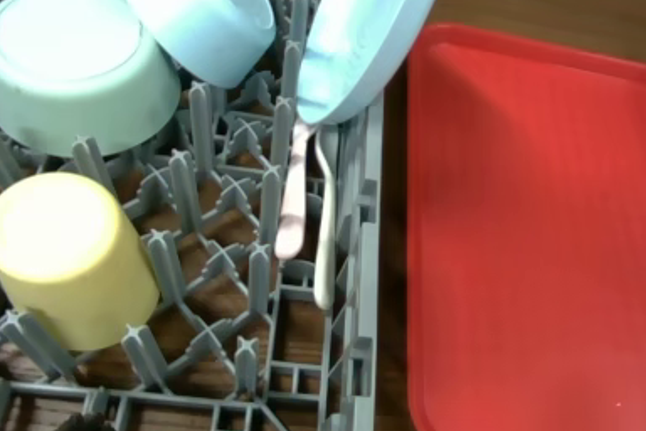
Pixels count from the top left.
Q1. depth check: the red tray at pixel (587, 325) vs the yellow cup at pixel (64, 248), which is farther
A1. That would be the red tray.

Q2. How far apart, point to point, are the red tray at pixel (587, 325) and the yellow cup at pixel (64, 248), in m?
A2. They're about 0.352 m apart.

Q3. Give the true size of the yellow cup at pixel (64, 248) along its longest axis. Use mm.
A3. I'd say 94 mm.

